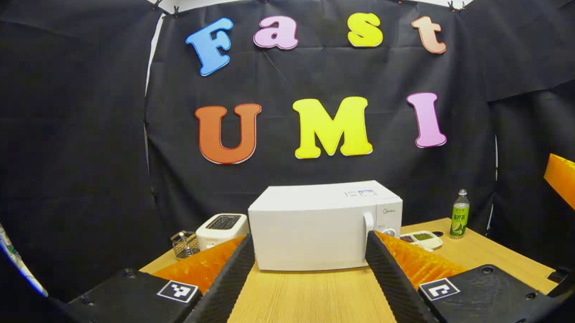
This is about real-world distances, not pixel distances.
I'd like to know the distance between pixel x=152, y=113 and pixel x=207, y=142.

363 millimetres

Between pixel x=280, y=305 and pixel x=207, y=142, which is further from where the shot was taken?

pixel x=207, y=142

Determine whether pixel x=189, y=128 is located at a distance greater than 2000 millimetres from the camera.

no

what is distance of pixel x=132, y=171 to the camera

911 millimetres

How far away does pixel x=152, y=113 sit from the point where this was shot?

987 millimetres

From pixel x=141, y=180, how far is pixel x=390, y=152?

1185 millimetres

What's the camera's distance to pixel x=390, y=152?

915 millimetres

